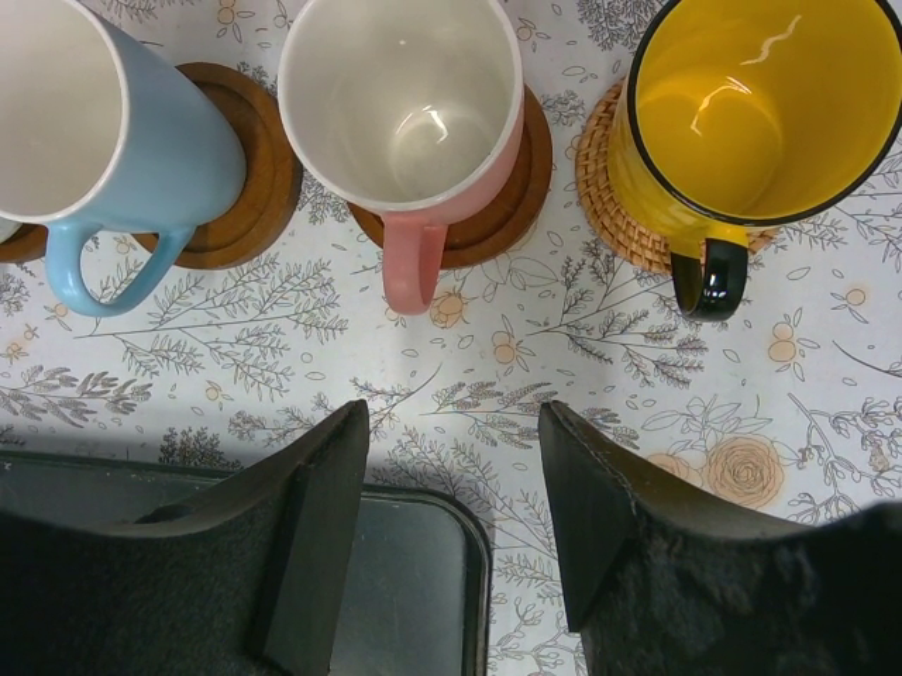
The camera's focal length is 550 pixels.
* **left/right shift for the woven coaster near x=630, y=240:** 8.7 centimetres right.
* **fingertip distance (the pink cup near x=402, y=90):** 17.4 centimetres.
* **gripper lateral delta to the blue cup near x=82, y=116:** 17.0 centimetres left.
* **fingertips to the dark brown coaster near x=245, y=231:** 20.0 centimetres.
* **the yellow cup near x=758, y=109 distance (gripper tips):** 21.6 centimetres.
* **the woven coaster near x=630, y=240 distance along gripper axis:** 13.4 centimetres.
